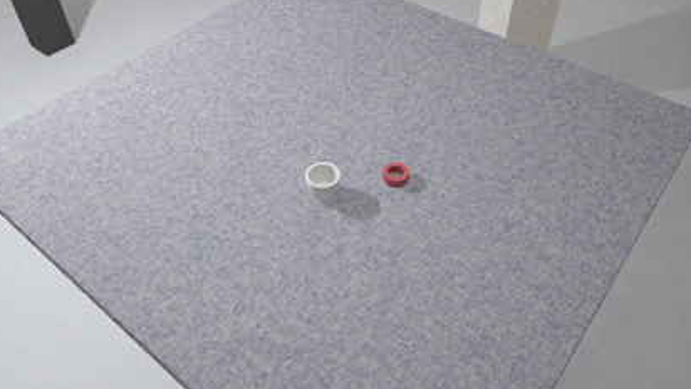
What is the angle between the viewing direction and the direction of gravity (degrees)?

42

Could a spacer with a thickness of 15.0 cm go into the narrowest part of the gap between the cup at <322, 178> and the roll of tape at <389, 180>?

no

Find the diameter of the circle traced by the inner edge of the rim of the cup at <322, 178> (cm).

5.6

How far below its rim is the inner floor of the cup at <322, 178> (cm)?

4.0

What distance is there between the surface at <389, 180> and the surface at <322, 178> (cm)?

12.9

